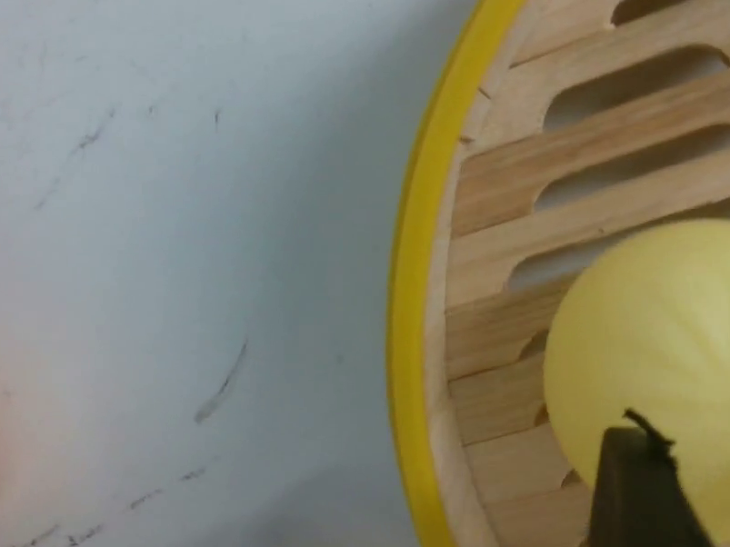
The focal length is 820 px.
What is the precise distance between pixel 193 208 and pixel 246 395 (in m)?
0.046

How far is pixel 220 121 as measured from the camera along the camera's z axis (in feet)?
0.634

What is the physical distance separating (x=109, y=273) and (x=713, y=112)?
14.1cm

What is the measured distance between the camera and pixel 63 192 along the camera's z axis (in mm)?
204

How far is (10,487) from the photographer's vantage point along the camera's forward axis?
21.6 centimetres

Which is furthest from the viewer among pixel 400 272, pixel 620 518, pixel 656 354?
pixel 400 272

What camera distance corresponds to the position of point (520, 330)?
0.166 metres

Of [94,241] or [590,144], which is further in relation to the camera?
[94,241]

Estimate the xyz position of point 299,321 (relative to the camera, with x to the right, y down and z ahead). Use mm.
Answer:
(-15, 11, 194)

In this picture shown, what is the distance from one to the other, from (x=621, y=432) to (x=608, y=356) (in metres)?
0.016

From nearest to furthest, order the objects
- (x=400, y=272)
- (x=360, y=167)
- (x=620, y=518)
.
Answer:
(x=620, y=518)
(x=400, y=272)
(x=360, y=167)

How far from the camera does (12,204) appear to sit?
0.208 m

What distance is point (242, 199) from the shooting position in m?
0.194

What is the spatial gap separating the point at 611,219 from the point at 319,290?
0.068 m

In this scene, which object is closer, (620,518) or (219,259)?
(620,518)

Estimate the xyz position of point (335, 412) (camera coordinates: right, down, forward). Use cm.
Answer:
(-0.7, 3.3, 19.5)

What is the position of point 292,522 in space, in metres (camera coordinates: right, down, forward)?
(-0.018, 0.060, 0.200)

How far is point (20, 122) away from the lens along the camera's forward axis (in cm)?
20.5

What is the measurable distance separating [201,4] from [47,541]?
139 mm

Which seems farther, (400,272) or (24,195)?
(24,195)

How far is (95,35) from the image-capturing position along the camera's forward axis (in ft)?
0.650

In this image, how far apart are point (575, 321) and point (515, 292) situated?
0.038 m

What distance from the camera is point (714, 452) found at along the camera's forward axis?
0.118 metres
